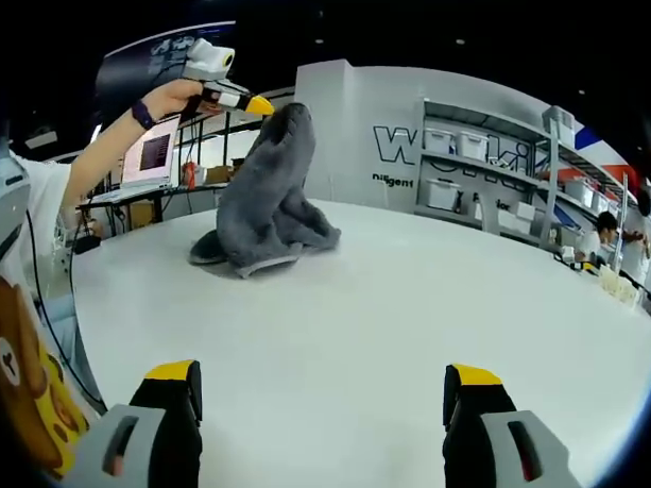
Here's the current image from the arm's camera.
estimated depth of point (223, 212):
0.31 m
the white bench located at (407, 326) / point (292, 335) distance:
0.13 m
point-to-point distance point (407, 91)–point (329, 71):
1.06 m
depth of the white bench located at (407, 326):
0.23 m
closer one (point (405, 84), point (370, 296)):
Point (370, 296)
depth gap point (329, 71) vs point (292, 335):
2.18 m
